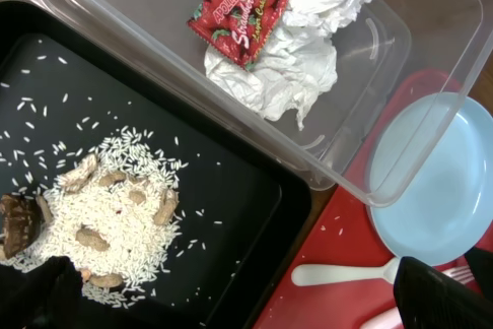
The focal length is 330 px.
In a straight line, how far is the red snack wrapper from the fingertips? 21.3 cm.
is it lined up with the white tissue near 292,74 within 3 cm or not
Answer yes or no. No.
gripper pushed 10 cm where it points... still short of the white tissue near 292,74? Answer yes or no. Yes.
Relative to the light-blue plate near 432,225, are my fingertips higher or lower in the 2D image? Lower.
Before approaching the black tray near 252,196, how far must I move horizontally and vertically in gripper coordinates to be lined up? Right: 1.3 cm; down: 9.3 cm.
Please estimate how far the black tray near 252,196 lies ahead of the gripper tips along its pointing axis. 18.5 cm.
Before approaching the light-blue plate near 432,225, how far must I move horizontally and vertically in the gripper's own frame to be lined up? Right: 22.0 cm; down: 16.0 cm.
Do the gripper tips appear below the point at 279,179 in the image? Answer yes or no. Yes.
